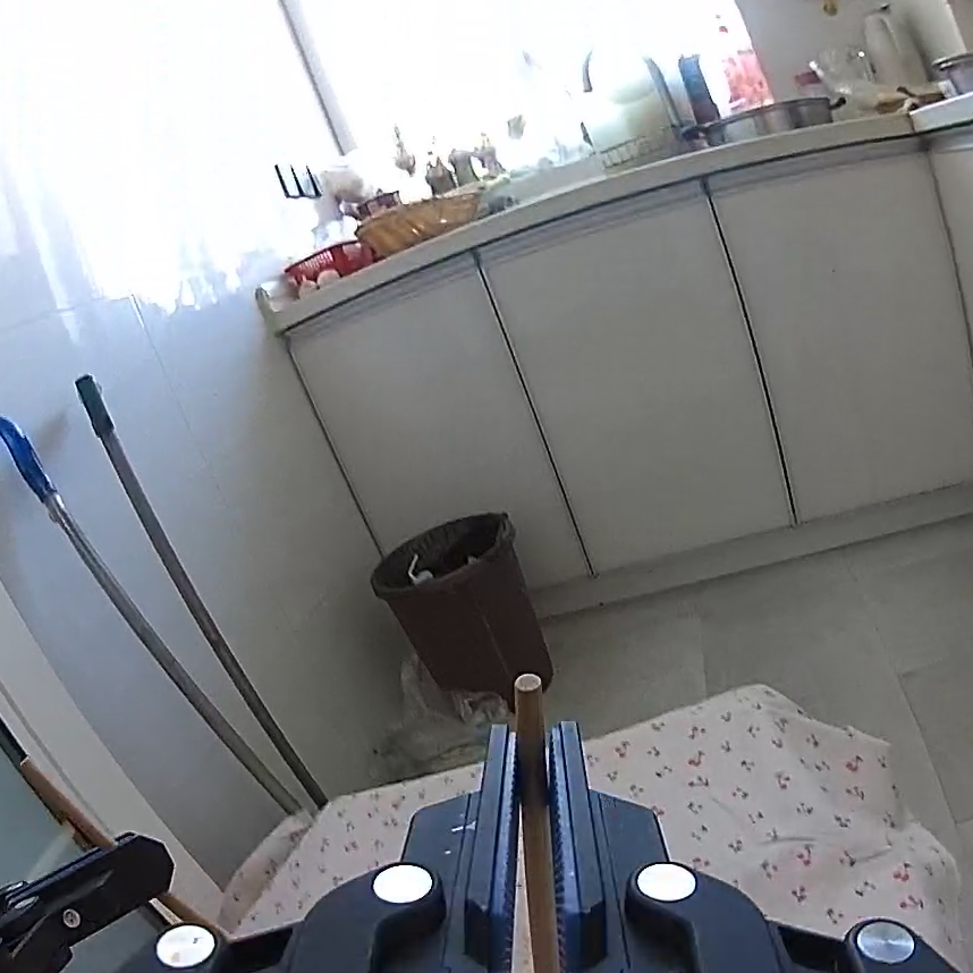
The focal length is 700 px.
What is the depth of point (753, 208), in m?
1.002
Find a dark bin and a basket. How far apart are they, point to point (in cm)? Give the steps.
Dark bin: at (474, 628), depth ≈ 114.3 cm
Basket: at (411, 223), depth ≈ 119.5 cm
Gap across the image ≈ 76.7 cm
Depth gap = 119.5 - 114.3 = 5.2 cm
Total distance = sqrt(gap across the image^2 + depth gap^2) = sqrt(76.7^2 + 5.2^2) = 76.9 cm
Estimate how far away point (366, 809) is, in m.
0.707
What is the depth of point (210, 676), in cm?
88.6
